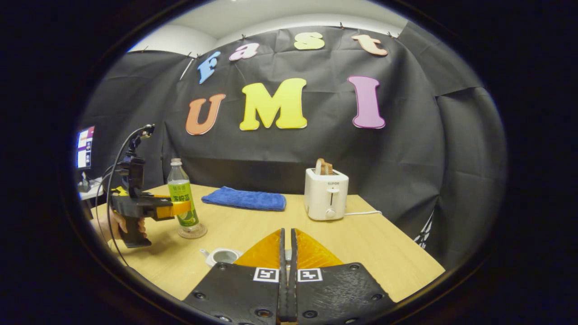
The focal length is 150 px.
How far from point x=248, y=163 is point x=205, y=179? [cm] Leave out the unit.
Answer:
32.6
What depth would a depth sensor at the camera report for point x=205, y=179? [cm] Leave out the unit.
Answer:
75.5
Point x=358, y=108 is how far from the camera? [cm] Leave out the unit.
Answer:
53.5
